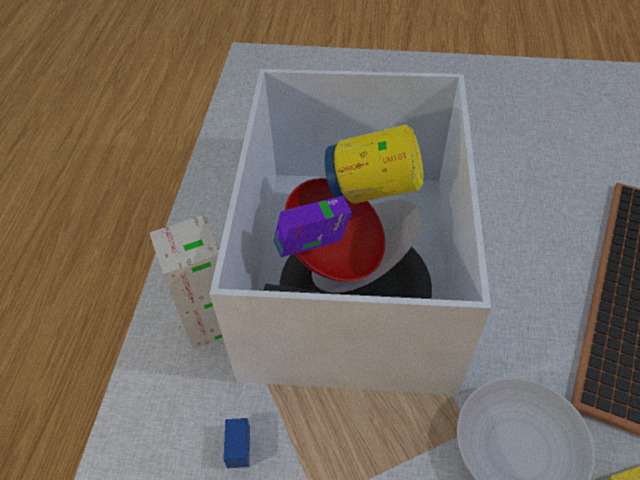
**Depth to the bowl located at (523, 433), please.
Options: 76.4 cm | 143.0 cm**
76.4 cm

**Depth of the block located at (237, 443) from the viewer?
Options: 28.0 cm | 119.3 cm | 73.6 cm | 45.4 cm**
73.6 cm

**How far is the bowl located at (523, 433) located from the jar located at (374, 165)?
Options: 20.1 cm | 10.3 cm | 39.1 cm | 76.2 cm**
39.1 cm

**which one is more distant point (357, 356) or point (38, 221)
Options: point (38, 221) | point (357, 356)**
point (38, 221)

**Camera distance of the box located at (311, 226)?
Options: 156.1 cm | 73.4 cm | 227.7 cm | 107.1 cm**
73.4 cm

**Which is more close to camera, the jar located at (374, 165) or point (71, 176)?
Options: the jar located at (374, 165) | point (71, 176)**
the jar located at (374, 165)

